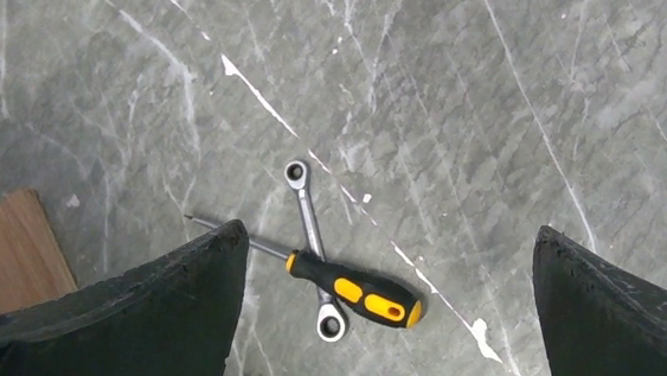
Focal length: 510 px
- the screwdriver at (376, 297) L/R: left
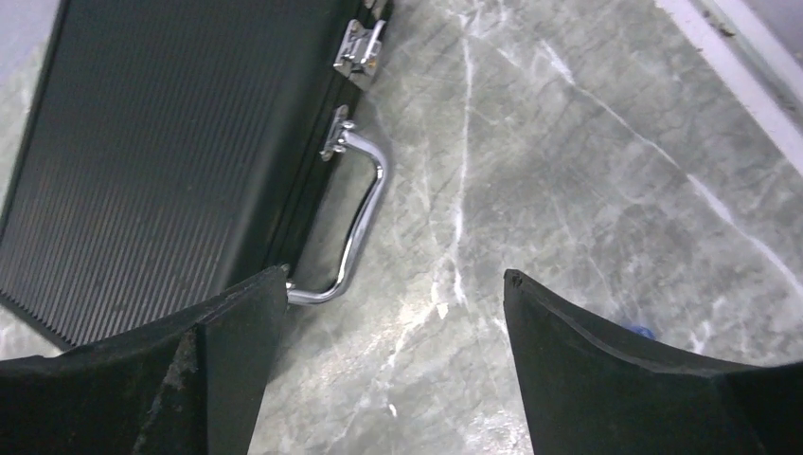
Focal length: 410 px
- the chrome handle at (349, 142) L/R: left
